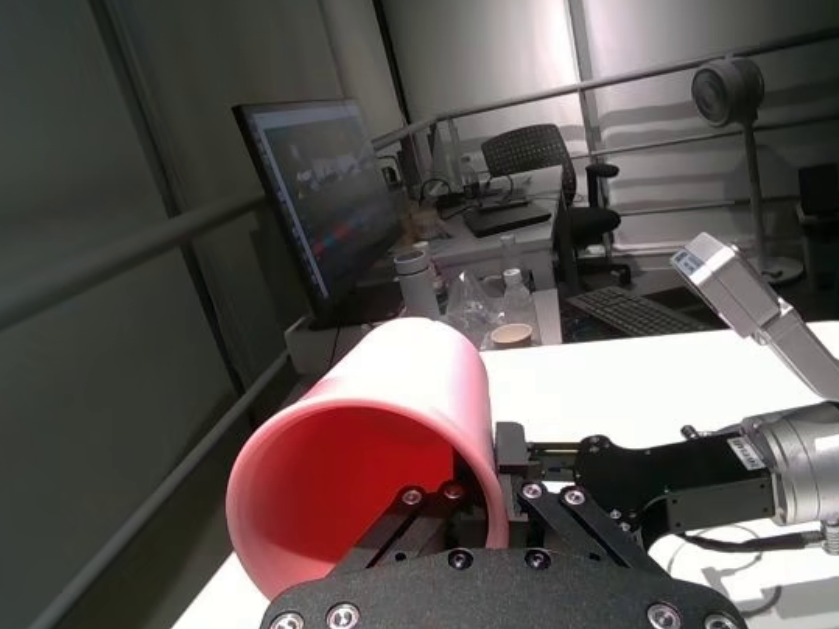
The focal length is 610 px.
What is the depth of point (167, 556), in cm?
117.2
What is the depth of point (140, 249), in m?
0.921
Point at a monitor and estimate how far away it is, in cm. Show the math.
Location: (310, 148)
Endpoints: (293, 103), (362, 275)
Size in the image = sqrt((362 - 293)^2 + (275 - 103)^2) = 185 px
Actual size ≈ 37.5 cm
Distance = focal length * actual size / size in the image = 610 * 37.5 / 185 = 123.6 cm
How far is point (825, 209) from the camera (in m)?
2.515
